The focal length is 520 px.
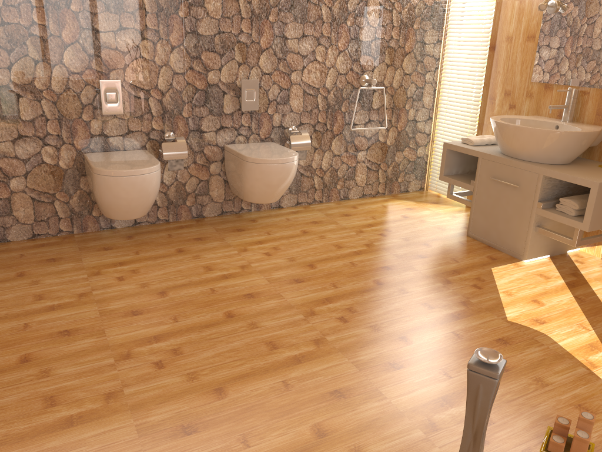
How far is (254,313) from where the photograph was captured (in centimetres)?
240

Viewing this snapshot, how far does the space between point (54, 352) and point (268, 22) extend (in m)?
2.38

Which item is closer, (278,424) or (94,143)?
(278,424)

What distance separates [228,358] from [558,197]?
2147mm

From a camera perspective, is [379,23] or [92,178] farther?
[379,23]

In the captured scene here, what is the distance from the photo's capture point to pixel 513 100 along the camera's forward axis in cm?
361

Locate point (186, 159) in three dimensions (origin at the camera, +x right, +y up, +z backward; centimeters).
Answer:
(-75, 43, -342)

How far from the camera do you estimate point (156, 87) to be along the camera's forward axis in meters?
3.19

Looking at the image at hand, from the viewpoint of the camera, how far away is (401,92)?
13.3ft

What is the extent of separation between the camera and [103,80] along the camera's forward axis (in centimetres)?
303

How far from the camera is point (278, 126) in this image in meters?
3.66

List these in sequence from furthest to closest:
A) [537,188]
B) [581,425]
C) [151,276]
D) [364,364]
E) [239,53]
[239,53] → [537,188] → [151,276] → [364,364] → [581,425]

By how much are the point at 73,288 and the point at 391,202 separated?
248cm

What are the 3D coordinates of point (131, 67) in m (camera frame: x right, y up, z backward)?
(-1.00, 0.94, -3.09)

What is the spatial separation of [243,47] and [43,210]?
1.60 m

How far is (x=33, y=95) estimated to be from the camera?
9.52 feet

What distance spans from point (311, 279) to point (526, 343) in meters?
1.08

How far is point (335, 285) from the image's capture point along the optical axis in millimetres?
2715

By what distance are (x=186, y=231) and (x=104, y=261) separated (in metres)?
0.63

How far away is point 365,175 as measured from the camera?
163 inches

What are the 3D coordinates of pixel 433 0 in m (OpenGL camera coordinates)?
(1.00, 1.70, -3.93)

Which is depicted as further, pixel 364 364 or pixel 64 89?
pixel 64 89

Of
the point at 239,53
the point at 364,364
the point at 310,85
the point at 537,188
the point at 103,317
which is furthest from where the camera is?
the point at 310,85
